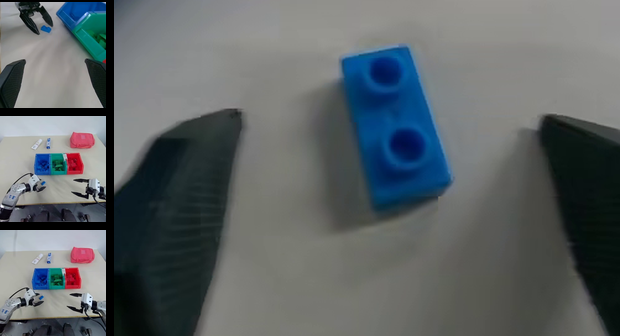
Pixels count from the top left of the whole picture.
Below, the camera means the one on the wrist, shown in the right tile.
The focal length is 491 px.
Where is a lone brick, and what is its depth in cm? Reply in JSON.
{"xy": [391, 125], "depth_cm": 9.8}
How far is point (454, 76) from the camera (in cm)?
11.1
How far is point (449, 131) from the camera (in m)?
0.107
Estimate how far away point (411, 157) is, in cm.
9.8
